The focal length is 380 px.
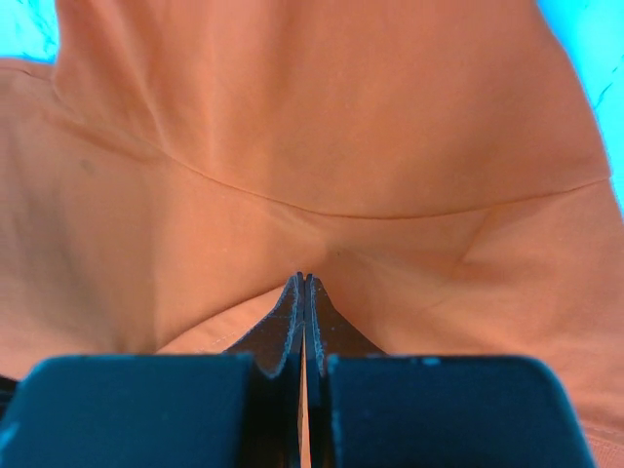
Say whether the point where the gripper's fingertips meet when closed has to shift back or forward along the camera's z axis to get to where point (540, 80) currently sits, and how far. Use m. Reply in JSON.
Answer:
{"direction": "back", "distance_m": 0.018}

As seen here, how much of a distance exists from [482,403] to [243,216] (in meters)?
0.149

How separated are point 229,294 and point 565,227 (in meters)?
0.147

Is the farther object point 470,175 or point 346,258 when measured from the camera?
point 346,258

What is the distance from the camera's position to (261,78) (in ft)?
0.493

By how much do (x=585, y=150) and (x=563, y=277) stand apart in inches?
1.94

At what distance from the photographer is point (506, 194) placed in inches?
5.70

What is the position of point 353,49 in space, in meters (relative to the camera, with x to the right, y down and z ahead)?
(0.016, -0.069, 0.141)

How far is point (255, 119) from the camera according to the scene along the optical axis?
15.6cm

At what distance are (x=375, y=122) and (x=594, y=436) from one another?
165mm

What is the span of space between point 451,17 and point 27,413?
15.3 cm

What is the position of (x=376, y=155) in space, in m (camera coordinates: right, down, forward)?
(0.026, -0.031, 0.151)

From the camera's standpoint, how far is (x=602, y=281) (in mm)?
147

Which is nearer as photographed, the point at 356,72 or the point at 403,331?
the point at 356,72

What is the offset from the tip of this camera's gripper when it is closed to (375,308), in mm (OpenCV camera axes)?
(31, 12, 23)

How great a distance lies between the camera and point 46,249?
0.204 metres

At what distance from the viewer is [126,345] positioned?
0.699 feet

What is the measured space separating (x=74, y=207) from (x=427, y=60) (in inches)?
6.99

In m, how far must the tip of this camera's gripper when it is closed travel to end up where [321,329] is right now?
0.056

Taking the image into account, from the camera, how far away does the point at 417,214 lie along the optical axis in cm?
15.5

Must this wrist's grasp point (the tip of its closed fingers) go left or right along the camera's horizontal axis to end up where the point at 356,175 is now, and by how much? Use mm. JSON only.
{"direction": "right", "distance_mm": 21}

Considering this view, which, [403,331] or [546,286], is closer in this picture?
[546,286]

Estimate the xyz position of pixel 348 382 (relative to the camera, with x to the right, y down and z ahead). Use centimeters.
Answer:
(0.3, 1.3, 3.3)

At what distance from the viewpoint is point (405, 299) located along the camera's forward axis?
0.549 feet

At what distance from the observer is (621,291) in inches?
5.75
